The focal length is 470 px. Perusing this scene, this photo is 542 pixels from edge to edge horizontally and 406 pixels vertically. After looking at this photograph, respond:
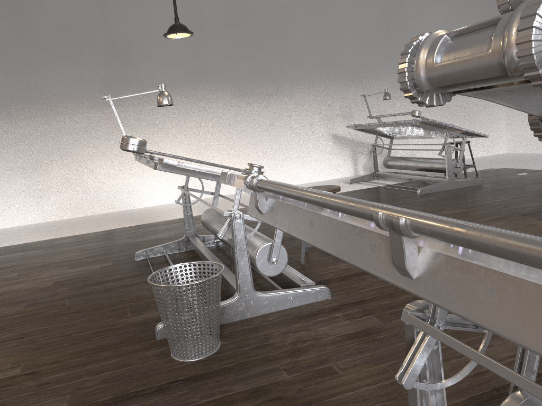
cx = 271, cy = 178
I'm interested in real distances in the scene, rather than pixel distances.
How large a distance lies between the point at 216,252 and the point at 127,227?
6.69ft

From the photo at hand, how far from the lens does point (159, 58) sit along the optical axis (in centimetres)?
714

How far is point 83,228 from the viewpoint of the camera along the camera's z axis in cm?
587

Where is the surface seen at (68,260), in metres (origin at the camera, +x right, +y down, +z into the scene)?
(-1.83, 0.74, 4.23)

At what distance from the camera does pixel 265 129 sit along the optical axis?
7.79 metres

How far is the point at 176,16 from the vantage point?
4.67 metres

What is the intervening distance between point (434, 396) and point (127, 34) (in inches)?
273

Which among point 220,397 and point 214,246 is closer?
point 220,397

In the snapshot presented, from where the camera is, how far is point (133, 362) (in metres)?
2.14

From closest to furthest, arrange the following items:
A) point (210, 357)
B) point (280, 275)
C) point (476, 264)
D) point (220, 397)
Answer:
point (476, 264) → point (220, 397) → point (210, 357) → point (280, 275)

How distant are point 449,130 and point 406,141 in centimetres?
286

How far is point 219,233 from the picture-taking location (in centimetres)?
249

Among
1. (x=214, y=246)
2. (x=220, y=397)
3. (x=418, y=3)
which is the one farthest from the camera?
(x=418, y=3)

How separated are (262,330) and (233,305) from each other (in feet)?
0.72

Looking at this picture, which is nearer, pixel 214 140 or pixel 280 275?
pixel 280 275

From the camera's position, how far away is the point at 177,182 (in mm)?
7353

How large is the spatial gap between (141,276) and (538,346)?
347 cm

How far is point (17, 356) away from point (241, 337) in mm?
1124

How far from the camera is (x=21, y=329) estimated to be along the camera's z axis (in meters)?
2.69

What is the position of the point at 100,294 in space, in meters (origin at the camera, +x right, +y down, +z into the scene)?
(-1.15, 0.79, 3.17)

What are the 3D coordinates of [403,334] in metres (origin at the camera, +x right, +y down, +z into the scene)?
(0.60, 0.71, 2.14)

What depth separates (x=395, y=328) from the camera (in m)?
2.21

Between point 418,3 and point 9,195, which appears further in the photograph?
point 418,3
